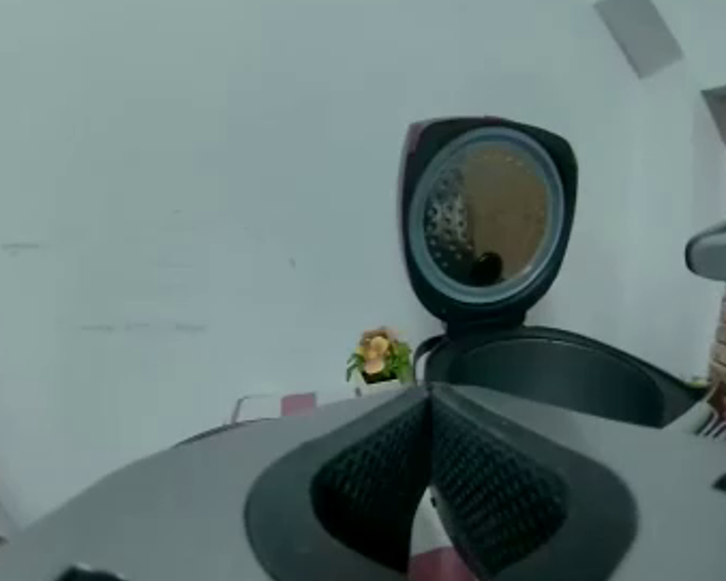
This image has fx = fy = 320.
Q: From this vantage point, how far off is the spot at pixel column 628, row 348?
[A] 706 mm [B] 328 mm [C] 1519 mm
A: A
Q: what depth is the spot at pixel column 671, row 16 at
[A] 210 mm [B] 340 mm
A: B
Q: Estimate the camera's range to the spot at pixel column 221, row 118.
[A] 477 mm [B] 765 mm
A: A
